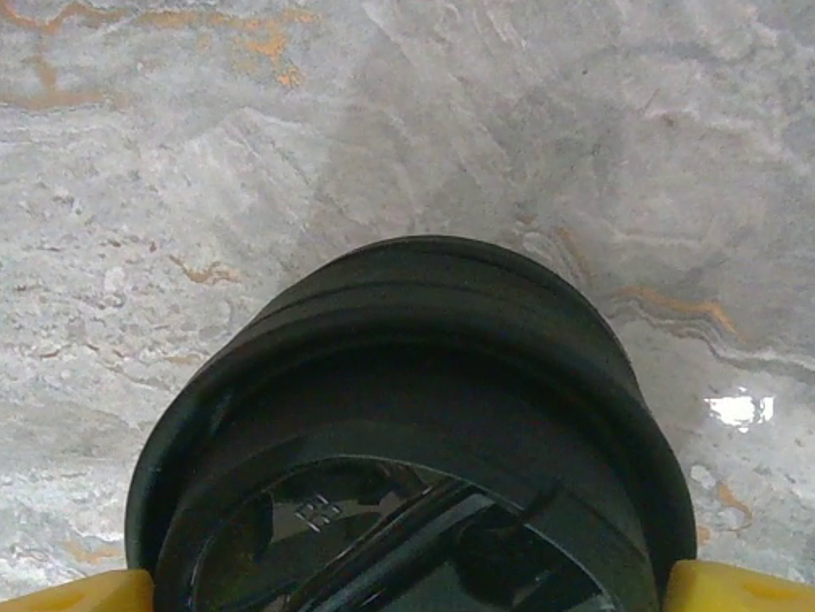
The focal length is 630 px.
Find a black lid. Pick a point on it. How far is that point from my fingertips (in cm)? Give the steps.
Where the fingertips would meet: pixel (412, 596), depth ~ 9.3 cm
Black lid: pixel (394, 501), depth ~ 8.4 cm
Forward = object depth - fingertip depth = 8.4 - 9.3 = -0.9 cm
Right of the fingertips ~ -0.3 cm
Down from the fingertips ~ -1.6 cm
Straight-line distance = sqrt(forward**2 + right**2 + down**2) = sqrt((-0.9)**2 + (-0.3)**2 + (-1.6)**2) = 1.9 cm
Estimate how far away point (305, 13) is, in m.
0.120
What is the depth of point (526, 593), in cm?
8.6
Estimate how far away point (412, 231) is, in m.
0.128
